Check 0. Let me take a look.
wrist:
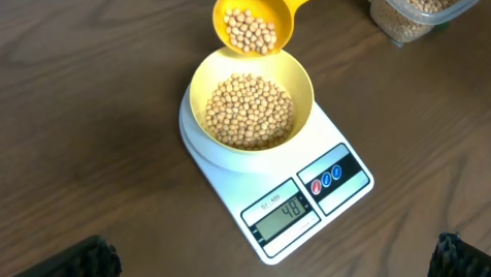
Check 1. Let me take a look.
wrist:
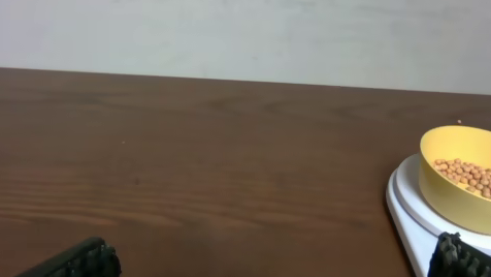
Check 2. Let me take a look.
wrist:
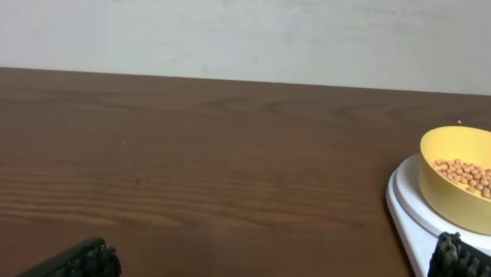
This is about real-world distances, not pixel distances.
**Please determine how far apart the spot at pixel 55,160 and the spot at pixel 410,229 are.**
37.8 centimetres

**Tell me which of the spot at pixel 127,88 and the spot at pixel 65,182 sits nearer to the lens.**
the spot at pixel 65,182

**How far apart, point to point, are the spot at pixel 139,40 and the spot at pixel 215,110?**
19.3 centimetres

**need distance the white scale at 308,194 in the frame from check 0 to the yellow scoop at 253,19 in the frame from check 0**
18.5 centimetres

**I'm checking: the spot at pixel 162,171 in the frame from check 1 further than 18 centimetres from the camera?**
yes

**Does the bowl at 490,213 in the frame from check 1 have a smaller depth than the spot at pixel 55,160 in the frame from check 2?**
yes

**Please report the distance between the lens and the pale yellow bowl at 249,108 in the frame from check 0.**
35.6 centimetres

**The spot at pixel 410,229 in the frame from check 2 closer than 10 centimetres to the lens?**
no

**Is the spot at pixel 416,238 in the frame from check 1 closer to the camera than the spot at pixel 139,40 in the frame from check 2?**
yes

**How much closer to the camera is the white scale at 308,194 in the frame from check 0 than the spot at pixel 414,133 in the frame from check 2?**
12.9 centimetres

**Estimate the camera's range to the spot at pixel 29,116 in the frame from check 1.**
47.1 centimetres

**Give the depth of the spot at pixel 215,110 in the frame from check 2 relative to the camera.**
51.1 centimetres

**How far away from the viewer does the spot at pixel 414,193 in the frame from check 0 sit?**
37.4 centimetres

